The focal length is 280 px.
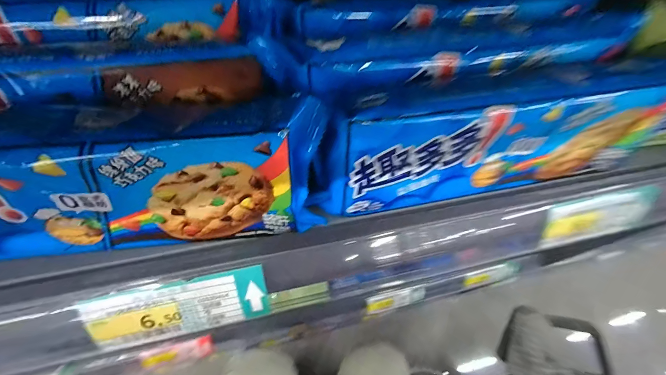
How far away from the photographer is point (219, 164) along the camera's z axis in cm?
12.0

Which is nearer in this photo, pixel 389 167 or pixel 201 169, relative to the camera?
pixel 201 169

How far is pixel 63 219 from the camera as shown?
13.2cm

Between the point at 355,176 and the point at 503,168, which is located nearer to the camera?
the point at 355,176

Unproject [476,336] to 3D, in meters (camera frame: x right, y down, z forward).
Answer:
(0.445, 0.462, 0.884)

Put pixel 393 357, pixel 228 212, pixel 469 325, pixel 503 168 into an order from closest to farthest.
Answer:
pixel 228 212 → pixel 503 168 → pixel 393 357 → pixel 469 325

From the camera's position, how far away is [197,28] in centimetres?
16.8

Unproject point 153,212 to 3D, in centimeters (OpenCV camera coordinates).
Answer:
(-8.6, 1.2, 13.6)

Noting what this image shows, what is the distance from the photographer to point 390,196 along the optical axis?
0.167 metres

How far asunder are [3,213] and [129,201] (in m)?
0.051

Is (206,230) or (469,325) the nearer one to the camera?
(206,230)

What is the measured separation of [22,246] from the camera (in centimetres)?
14.1

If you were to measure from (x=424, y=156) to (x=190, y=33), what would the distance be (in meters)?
0.153

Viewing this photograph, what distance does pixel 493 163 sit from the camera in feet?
0.551

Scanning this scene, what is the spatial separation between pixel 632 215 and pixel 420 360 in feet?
2.670

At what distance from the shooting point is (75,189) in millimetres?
119

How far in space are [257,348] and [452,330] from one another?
69.6 cm

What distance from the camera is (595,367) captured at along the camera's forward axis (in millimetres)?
522

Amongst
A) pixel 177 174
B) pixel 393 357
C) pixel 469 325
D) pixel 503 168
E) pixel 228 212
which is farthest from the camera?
pixel 469 325

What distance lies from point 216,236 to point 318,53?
10.9 centimetres

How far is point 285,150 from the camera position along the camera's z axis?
0.395 ft

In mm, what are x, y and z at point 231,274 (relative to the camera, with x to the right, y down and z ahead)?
(-57, 49, 161)

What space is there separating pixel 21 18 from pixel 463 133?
244 millimetres
